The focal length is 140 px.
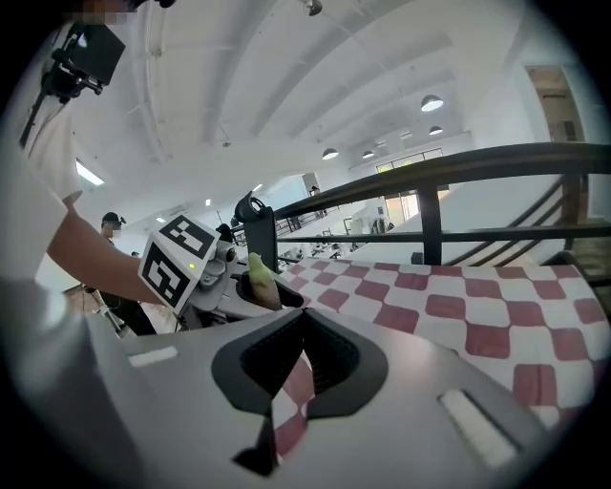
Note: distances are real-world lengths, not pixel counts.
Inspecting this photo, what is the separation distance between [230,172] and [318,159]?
3266 mm

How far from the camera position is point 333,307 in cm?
35.5

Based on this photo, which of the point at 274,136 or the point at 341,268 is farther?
the point at 274,136

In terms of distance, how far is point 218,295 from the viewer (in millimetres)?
135

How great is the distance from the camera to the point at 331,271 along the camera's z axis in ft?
1.748

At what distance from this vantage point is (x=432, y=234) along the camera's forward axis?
37.0 centimetres

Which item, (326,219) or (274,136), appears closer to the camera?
(274,136)

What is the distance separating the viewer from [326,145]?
197.31 inches

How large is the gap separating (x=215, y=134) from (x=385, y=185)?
4435 mm

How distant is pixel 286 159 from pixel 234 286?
17.667 ft

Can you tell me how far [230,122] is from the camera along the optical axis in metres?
2.809

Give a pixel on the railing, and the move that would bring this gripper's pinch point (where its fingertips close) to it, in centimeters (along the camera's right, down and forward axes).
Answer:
[430,177], offset (35.2, -23.0, 19.9)

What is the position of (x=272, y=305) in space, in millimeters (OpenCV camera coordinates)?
(-39, 77, 163)

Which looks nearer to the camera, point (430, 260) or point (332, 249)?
point (430, 260)

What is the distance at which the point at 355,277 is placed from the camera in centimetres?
44.4

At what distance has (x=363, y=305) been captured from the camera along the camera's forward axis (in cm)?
32.3

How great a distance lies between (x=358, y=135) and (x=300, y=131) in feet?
7.688

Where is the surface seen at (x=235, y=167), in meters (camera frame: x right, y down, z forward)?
(-2.190, -2.320, 4.007)
